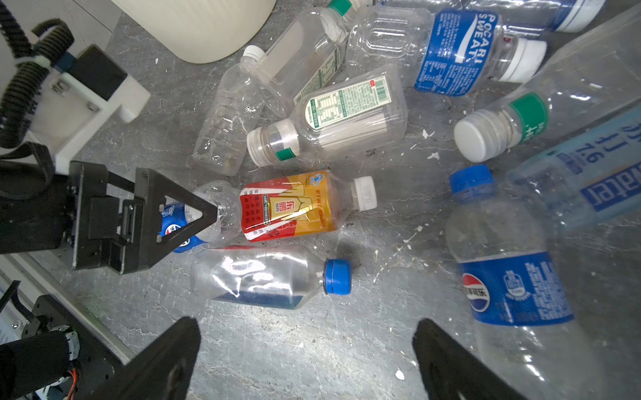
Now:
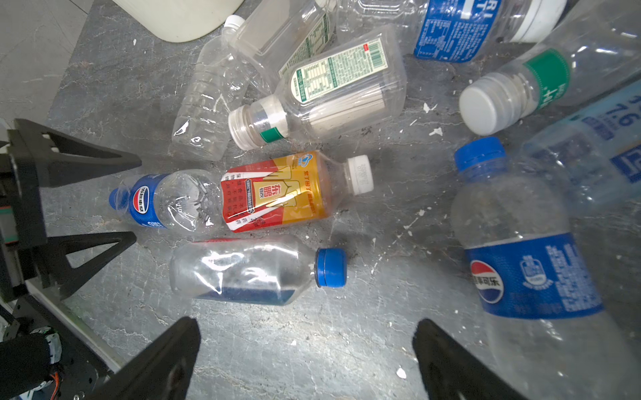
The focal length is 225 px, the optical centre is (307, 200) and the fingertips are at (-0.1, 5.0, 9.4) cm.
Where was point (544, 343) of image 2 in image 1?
[524, 347]
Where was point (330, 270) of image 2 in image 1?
[336, 279]
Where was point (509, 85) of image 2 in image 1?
[496, 122]
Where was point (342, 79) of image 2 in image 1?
[351, 110]
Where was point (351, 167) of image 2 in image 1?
[357, 186]
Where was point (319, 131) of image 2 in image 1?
[329, 152]
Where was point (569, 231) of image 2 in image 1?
[546, 250]
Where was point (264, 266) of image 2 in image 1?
[278, 273]
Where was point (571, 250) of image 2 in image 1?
[547, 267]
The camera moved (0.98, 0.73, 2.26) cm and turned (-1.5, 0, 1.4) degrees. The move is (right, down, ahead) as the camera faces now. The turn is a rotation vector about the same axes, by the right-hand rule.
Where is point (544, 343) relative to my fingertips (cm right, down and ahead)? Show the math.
Same point in image 1: (524, 347)
Lens distortion: small
Corrected for the turn = (524, 347) rotated by (1.5, 0, -1.4) degrees = (524, 334)
Shift in x = 524 - 544 = -20 px
Pixels from centre = 524 - 307 = 217 px
Depth = (focal length × move right - pixels from centre × move ahead) / shift = (225 × 0.98 - 217 × 2.26) / (-20) = (220.5 - 490.42) / (-20) = -269.92 / (-20) = 13.5 cm
Right of the camera ≈ 14.3 cm
Down from the camera ≈ 8.1 cm
From the fingertips = (right, down, depth) - fingertips = (14.3, 8.1, 13.5) - (-0.1, 5.0, 9.4) = (14.4, 3.1, 4.1) cm
Between the fingers? no
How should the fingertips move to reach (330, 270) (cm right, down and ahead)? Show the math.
Same point in image 1: (336, 279)
Lens distortion: small
Corrected for the turn = (336, 279) rotated by (1.5, 0, -1.4) degrees = (338, 272)
Shift in x = 338 - 330 = 8 px, too small to triangulate
Depth ≈ 17.9 cm
Right of the camera ≈ 1.8 cm
Down from the camera ≈ 5.3 cm
From the fingertips = (right, down, depth) - fingertips = (1.8, 5.3, 17.9) - (-0.1, 5.0, 9.4) = (1.9, 0.3, 8.5) cm
Between the fingers? no
